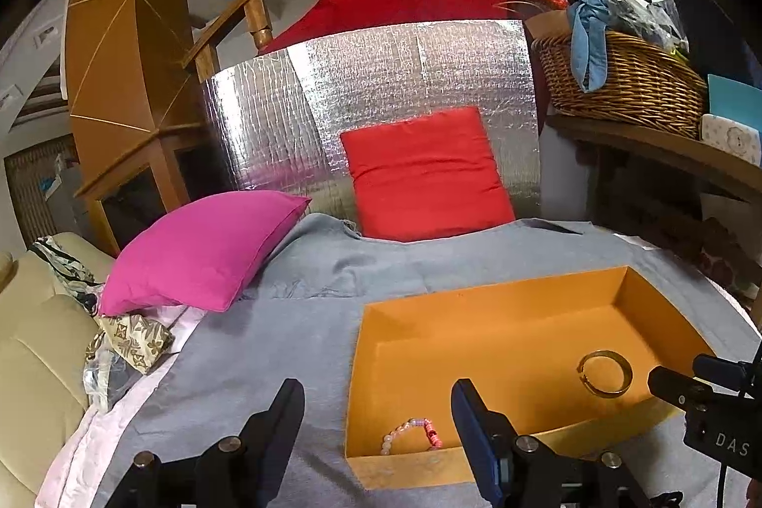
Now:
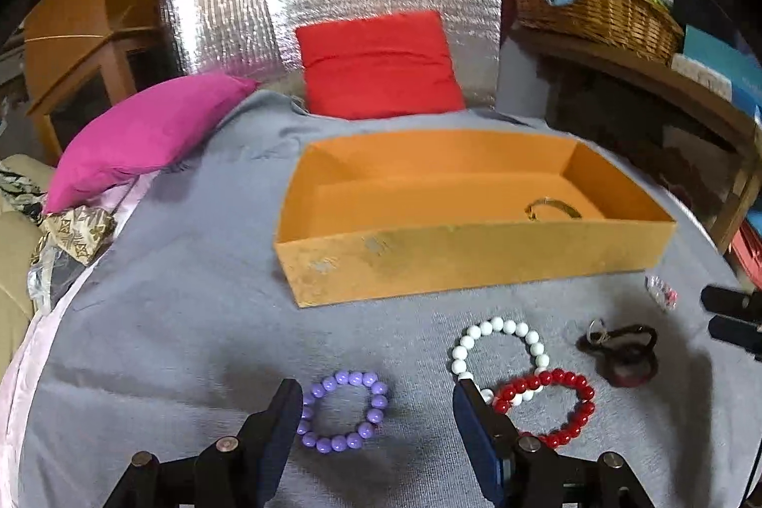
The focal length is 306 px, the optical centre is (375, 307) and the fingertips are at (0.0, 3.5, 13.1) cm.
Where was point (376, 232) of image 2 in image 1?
[435, 452]
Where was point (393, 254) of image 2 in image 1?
[450, 463]
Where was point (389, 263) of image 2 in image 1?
[445, 468]
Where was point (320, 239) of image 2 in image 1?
[385, 456]
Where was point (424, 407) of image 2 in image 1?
out of view
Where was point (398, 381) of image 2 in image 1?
out of view
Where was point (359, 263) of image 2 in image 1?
[419, 469]
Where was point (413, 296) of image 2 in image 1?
[464, 484]
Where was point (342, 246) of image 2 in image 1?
[405, 461]
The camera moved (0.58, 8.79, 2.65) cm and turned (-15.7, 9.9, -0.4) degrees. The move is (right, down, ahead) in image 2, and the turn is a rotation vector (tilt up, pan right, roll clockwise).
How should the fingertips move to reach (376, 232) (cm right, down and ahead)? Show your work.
Same point in image 1: (435, 452)
Lens distortion: too large to triangulate
Depth by eye: about 18.0 cm
Right of the camera = (x - centre x) * depth / focal length = (376 - 375) * 18.0 / 306 = 0.1 cm
Down from the camera = (y - centre y) * depth / focal length = (232 - 307) * 18.0 / 306 = -4.4 cm
Offset = (right, down, depth) - fingertips = (0.1, -4.4, 18.0) - (0.0, 3.5, 13.1) = (0.1, -7.9, 4.9) cm
Would closing now pinch that exact spot? no
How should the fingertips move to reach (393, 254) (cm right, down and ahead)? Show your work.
Same point in image 1: (450, 463)
Lens distortion: too large to triangulate
Depth by eye: about 19.5 cm
Right of the camera = (x - centre x) * depth / focal length = (393 - 375) * 19.5 / 306 = 1.1 cm
Down from the camera = (y - centre y) * depth / focal length = (254 - 307) * 19.5 / 306 = -3.4 cm
Offset = (right, down, depth) - fingertips = (1.1, -3.4, 19.5) - (0.0, 3.5, 13.1) = (1.1, -6.9, 6.4) cm
Would closing now pinch that exact spot? no
